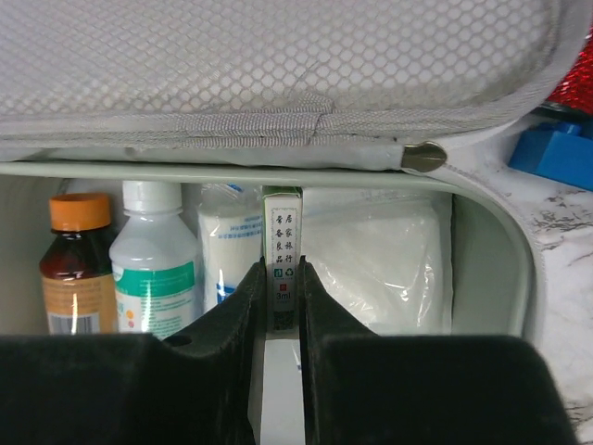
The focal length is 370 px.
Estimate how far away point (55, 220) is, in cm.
19.0
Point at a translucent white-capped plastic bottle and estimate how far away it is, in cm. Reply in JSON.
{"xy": [155, 250], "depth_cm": 18.1}
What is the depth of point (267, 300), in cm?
13.4
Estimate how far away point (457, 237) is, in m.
0.179
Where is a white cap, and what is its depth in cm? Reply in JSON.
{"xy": [146, 197], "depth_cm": 17.9}
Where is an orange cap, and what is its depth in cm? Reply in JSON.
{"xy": [75, 212], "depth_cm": 18.9}
